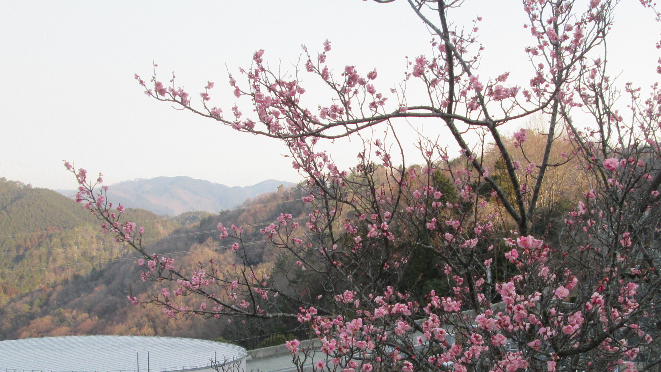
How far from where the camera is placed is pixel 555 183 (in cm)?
991

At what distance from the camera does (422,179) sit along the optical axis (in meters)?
5.31

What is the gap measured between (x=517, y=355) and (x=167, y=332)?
123ft

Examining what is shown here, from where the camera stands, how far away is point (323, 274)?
388cm

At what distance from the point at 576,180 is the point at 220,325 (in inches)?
911

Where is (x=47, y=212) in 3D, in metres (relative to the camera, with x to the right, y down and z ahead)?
(-36.18, 3.66, 73.04)

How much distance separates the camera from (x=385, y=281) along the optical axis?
4.58 m

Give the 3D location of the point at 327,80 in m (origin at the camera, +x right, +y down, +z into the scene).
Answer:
(-0.01, -0.58, 3.06)

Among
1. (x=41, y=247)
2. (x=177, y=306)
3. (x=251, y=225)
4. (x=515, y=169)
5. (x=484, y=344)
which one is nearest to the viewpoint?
(x=484, y=344)

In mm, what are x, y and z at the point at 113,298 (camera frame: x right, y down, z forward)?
(-16577, 8768, 42452)

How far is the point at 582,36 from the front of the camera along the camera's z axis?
3.39m

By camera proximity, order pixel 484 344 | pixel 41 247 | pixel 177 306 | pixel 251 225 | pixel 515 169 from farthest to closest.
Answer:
pixel 41 247, pixel 251 225, pixel 177 306, pixel 515 169, pixel 484 344

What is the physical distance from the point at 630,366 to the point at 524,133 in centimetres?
159

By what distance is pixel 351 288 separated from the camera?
3.92 metres

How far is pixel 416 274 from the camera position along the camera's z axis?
1388 cm

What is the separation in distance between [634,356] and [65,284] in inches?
2273

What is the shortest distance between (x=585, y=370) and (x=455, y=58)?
1.90m

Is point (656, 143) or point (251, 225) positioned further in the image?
point (251, 225)

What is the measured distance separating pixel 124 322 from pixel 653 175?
127ft

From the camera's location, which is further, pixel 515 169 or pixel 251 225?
pixel 251 225

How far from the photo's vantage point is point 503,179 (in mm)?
11825

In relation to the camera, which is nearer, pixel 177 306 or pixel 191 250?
pixel 177 306

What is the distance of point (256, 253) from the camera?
29474 millimetres
